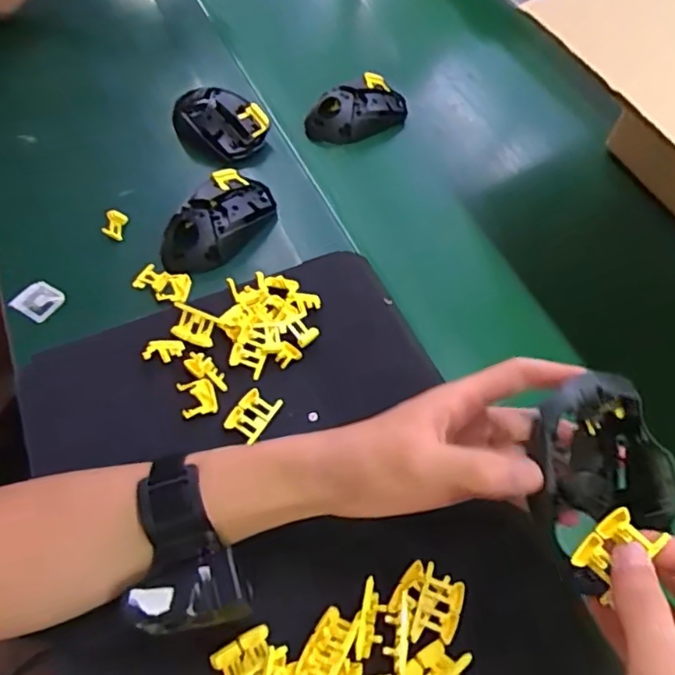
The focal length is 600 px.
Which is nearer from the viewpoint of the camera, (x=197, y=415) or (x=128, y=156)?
(x=197, y=415)

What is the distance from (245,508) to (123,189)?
0.364m

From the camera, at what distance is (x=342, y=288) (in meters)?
0.510

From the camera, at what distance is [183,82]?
66.1cm

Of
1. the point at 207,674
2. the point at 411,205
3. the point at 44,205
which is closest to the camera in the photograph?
the point at 207,674

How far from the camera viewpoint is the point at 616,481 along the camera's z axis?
0.328 meters

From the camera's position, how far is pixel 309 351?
0.473 meters

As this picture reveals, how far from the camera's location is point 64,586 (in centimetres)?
34.7

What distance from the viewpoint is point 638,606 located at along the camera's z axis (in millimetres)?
257

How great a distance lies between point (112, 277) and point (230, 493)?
26.1 centimetres

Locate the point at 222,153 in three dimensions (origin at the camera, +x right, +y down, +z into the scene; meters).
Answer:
(-0.114, -0.183, 0.592)

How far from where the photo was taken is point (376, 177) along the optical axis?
694 millimetres

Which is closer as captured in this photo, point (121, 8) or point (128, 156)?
point (128, 156)

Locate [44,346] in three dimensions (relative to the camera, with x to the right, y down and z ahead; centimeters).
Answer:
(-23.8, 0.7, 48.2)

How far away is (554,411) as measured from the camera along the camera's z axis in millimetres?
286

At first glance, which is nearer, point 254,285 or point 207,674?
point 207,674

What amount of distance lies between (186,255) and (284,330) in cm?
11.9

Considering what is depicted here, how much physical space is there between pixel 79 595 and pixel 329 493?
0.160m

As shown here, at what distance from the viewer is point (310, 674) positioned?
0.334m

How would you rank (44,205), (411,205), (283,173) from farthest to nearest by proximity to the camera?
(411,205)
(283,173)
(44,205)

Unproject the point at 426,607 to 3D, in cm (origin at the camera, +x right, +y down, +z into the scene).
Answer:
(5.5, 16.6, 36.5)

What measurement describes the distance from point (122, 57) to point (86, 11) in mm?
124
